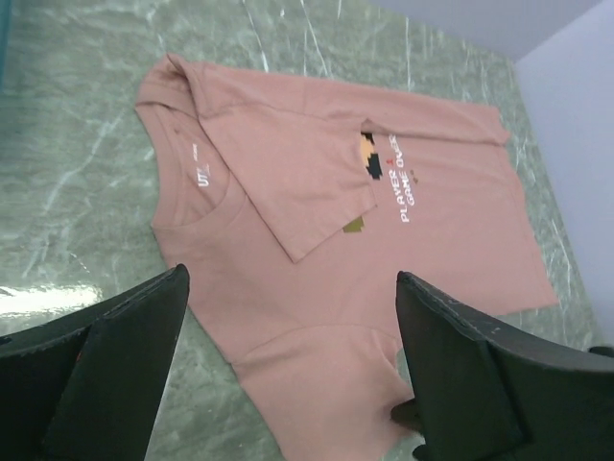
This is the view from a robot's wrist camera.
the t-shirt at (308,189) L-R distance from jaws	0.6 cm to the right.
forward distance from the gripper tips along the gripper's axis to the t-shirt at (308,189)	25.2 cm.
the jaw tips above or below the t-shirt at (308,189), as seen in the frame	Below.
